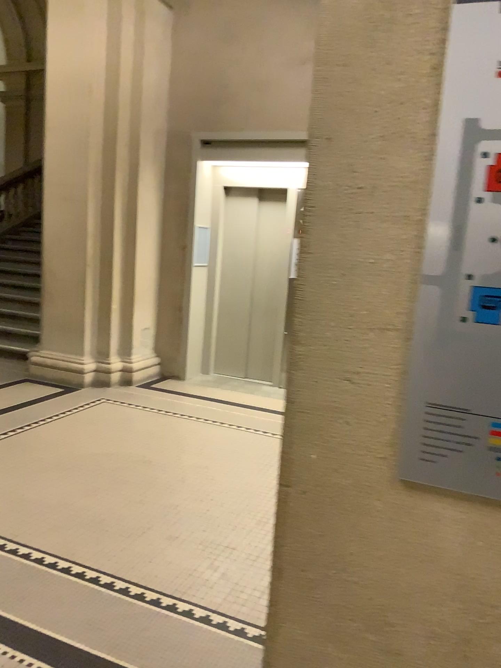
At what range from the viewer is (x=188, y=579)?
8.34ft

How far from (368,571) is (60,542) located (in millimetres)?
2229

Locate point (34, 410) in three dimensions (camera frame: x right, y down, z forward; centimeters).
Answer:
(-185, 71, 477)

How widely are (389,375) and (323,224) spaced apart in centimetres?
27

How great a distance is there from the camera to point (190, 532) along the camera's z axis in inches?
116

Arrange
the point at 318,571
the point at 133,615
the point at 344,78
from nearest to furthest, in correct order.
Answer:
the point at 344,78 < the point at 318,571 < the point at 133,615

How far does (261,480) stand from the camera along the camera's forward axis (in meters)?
3.67

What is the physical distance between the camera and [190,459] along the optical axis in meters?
3.96

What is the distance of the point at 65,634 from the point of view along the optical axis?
2131mm

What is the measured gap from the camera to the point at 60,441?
411cm

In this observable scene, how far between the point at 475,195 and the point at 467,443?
0.38 metres

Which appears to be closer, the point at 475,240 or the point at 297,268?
the point at 475,240

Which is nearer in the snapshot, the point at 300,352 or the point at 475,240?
the point at 475,240

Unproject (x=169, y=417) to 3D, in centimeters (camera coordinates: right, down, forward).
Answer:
(-70, 79, 485)

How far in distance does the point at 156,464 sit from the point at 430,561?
10.2 feet

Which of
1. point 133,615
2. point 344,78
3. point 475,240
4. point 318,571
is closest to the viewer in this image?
point 475,240

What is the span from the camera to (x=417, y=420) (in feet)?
2.92

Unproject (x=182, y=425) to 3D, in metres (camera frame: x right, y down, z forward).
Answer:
(-0.56, 0.83, 4.68)

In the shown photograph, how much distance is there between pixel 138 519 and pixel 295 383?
2.40 meters

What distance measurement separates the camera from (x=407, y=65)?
84cm

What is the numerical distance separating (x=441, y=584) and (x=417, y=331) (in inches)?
16.6

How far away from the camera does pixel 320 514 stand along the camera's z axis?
98 centimetres

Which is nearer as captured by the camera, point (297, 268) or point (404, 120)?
point (404, 120)
